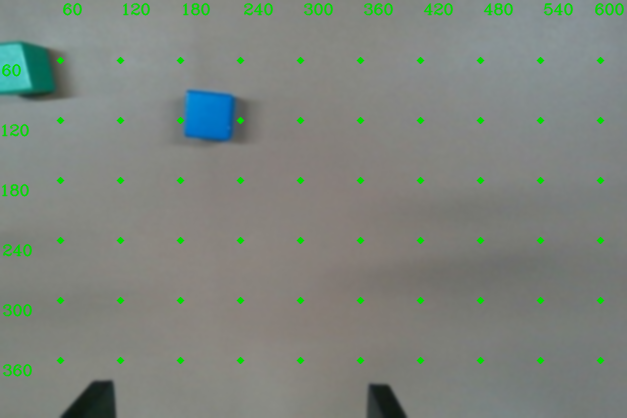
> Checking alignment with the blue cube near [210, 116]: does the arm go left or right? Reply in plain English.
Should be left.
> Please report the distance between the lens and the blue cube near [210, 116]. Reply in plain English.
The blue cube near [210, 116] sits about 462 mm away.
